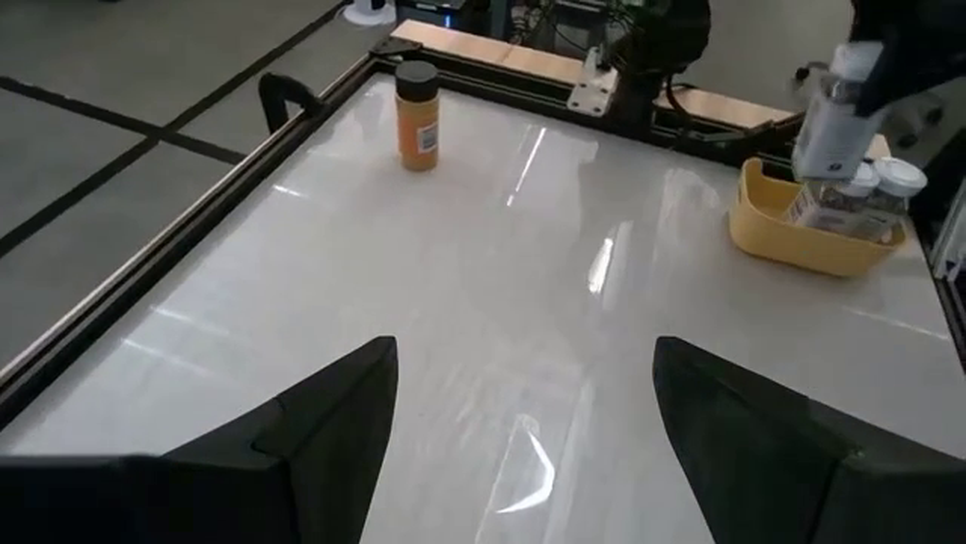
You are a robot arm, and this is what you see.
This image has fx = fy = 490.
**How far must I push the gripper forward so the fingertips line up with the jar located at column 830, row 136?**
Approximately 0.319 m.

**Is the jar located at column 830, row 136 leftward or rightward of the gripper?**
Right.

